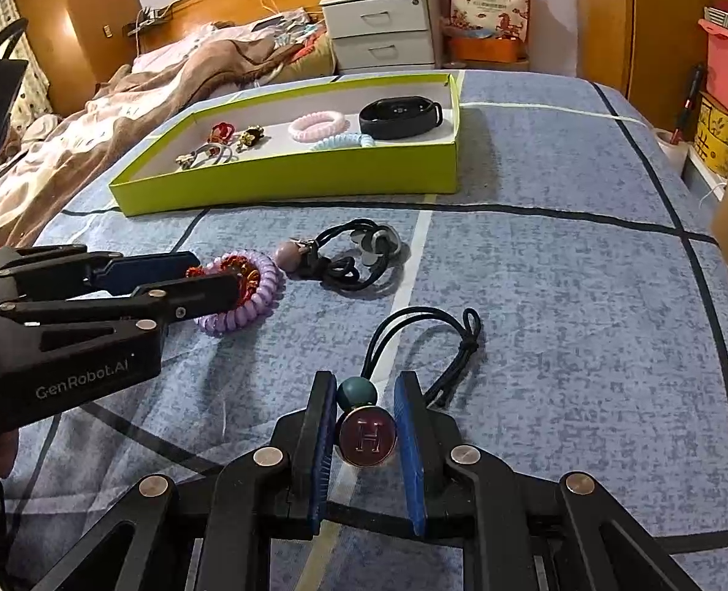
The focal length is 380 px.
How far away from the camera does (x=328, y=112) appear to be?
31.7cm

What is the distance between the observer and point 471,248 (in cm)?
18.0

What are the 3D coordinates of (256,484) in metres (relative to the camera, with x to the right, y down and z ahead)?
(-0.022, 0.038, 0.068)

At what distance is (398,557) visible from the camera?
0.096 meters

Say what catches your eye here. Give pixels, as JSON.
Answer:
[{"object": "H-charm tie", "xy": [366, 437]}]

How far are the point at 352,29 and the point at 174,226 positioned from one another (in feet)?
4.239

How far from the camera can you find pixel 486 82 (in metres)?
0.336

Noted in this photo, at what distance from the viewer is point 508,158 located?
0.231 metres

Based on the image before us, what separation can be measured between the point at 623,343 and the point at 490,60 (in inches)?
62.33

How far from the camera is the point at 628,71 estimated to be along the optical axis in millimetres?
689

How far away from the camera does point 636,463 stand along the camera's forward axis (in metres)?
0.096

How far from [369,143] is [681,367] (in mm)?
232

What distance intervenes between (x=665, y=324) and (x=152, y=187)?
0.331m

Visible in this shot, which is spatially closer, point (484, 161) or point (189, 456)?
point (189, 456)

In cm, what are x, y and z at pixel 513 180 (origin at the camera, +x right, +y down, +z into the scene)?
(9.3, -7.1, 21.3)

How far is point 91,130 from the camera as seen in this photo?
971mm

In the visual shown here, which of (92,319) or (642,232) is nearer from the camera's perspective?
(92,319)

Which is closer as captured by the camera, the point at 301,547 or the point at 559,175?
the point at 301,547
